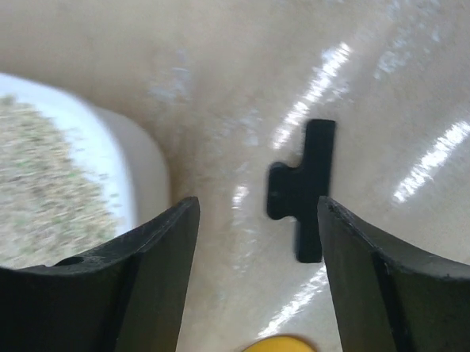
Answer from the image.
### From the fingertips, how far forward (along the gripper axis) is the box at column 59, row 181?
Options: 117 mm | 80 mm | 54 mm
80 mm

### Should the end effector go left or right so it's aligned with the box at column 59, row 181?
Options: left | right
left

